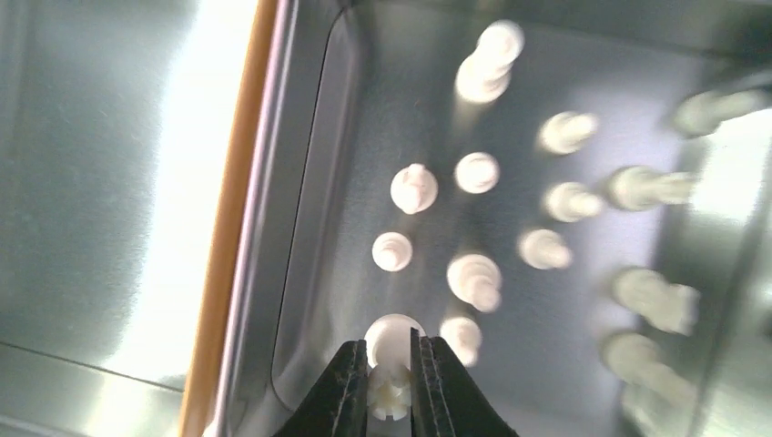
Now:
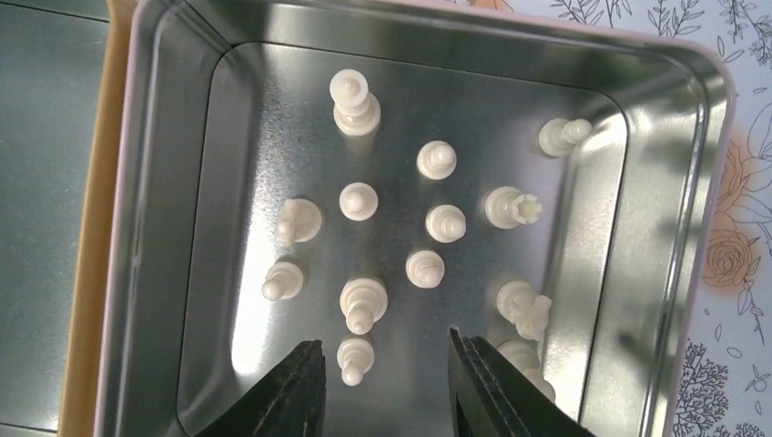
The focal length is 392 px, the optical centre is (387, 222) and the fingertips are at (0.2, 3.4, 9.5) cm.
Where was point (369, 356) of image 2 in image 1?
[477, 336]
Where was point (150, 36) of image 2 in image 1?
out of view
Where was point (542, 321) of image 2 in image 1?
[691, 313]
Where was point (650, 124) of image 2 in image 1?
out of view
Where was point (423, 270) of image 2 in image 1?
[549, 250]
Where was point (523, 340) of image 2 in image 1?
[646, 333]
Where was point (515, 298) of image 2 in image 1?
[644, 286]
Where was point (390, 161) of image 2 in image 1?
[511, 132]
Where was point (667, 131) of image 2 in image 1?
out of view
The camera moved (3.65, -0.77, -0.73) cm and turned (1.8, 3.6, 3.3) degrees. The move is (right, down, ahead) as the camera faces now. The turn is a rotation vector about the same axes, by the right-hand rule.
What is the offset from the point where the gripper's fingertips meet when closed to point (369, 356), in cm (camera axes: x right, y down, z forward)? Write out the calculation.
Match in image 1: (477, 336)
Lens distortion: small
Without the rotation = (477, 336) rotated by (-1.8, -3.6, -3.3) degrees = (459, 343)
Disparity in x = 459 - 369 = 90 px
Pixels from centre = 459 - 387 = 72 px
Depth = (focal length · move right - pixels from centre · move ahead) / disparity = (392 · 3.65 - 72 · (-0.73)) / 90 = (1430.8 - (-52.56)) / 90 = 1483.36 / 90 = 16.5 cm
Right of the camera = (x - centre x) · depth / focal length = (369 - 387) · 16.5 / 392 = -0.8 cm
Down from the camera = (y - centre y) · depth / focal length = (356 - 222) · 16.5 / 392 = 5.6 cm
From the fingertips = (right, down, depth) - fingertips = (-0.8, 5.6, 16.5) - (0.2, 3.4, 9.5) = (-1.0, 2.2, 7.0) cm
If I closed now, would that point be between the fingertips? no
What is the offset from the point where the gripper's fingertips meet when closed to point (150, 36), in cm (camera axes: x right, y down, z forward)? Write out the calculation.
Match in image 1: out of view, so can't triangulate
Depth ≈ 11.9 cm
Right of the camera = (x - centre x) · depth / focal length = (150 - 387) · 11.9 / 392 = -7.2 cm
Down from the camera = (y - centre y) · depth / focal length = (36 - 222) · 11.9 / 392 = -5.6 cm
From the fingertips = (right, down, depth) - fingertips = (-7.2, -5.6, 11.9) - (0.2, 3.4, 9.5) = (-7.4, -9.0, 2.4) cm
If I closed now, would that point be between the fingertips? no
